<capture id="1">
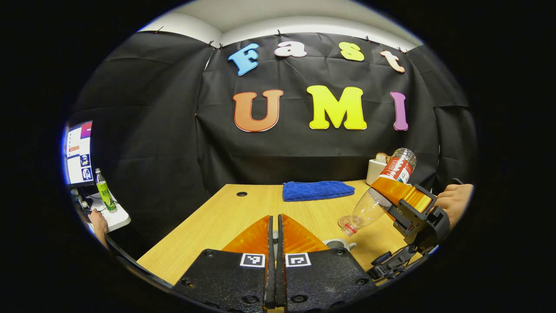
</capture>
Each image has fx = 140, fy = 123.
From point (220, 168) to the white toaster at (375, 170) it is 90.0 centimetres.
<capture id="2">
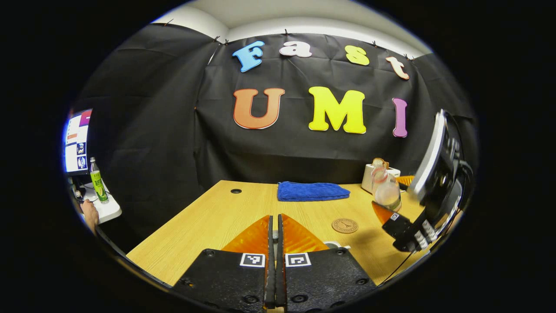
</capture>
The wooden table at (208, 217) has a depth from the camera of 36.9 centimetres.
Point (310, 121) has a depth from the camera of 70.8 centimetres.
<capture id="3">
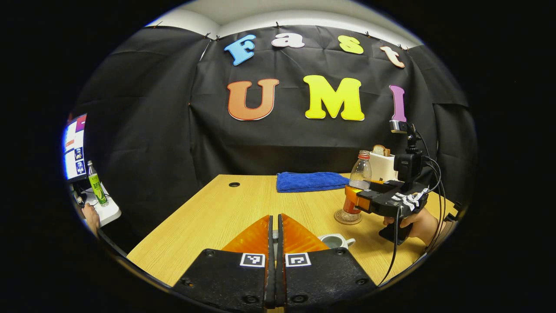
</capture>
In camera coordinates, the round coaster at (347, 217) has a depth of 31.4 centimetres.
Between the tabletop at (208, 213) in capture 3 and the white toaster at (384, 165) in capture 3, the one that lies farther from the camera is the white toaster.
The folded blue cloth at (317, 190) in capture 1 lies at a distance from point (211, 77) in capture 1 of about 106.3 centimetres.
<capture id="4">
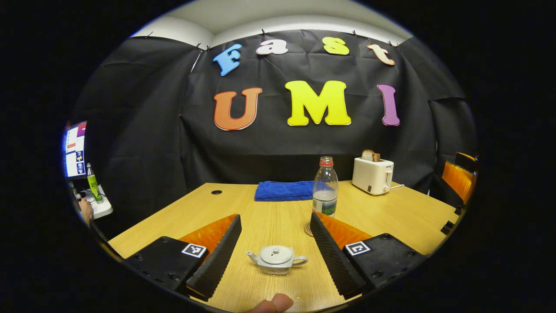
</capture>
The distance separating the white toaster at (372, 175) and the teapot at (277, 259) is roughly 51.5 centimetres.
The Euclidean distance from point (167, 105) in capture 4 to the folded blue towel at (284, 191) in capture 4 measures 91.8 centimetres.
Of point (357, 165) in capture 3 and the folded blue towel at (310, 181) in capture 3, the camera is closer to point (357, 165) in capture 3.
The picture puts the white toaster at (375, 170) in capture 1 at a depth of 58.7 centimetres.
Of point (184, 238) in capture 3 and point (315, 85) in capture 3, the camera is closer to point (184, 238) in capture 3.
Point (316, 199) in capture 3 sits 47.5 centimetres from the camera.
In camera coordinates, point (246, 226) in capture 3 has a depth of 32.2 centimetres.
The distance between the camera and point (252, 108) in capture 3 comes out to 70.8 centimetres.
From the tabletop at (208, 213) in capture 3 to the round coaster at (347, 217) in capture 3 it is 40.6 centimetres.
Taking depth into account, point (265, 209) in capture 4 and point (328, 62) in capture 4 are 96.2 centimetres apart.
